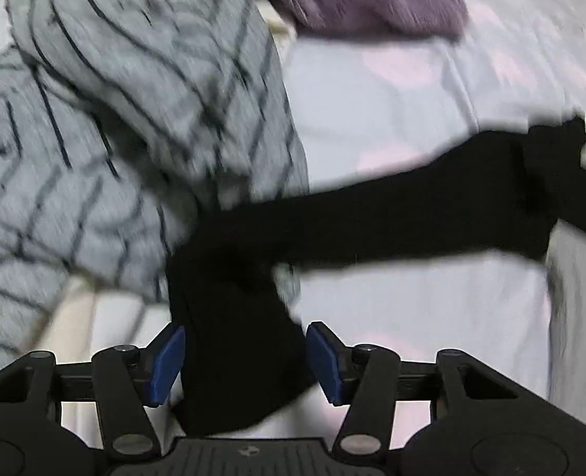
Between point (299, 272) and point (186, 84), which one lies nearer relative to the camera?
point (186, 84)

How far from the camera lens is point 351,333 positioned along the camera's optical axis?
8.86 inches

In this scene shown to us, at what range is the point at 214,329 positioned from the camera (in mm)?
201

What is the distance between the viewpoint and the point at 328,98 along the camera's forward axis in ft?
1.027

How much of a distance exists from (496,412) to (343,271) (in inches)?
6.97

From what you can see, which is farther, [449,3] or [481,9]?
[481,9]

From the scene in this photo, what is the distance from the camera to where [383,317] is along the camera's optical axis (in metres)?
0.232

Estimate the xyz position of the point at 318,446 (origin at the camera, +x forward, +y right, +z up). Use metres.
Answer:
(0.062, 0.005, -0.036)

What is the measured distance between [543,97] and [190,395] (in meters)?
0.474

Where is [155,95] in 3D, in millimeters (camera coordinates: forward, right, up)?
(170, -64, 69)

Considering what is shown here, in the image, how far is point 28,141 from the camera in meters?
0.183

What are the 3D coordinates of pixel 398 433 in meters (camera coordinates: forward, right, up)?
(0.200, 0.064, -0.112)

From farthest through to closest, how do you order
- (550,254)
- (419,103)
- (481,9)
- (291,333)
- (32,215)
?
(481,9)
(419,103)
(550,254)
(291,333)
(32,215)

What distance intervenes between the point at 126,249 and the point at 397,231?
0.171 m

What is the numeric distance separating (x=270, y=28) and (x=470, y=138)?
7.97 inches

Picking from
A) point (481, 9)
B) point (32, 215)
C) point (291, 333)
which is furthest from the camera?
point (481, 9)

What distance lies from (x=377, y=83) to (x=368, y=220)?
15.1cm

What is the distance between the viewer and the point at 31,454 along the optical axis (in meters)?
0.047

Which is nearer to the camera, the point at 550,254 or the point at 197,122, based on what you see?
the point at 197,122

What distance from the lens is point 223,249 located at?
20.8 cm

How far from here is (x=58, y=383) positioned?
7.8 cm

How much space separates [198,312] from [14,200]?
0.383ft

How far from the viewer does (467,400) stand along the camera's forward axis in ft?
0.238
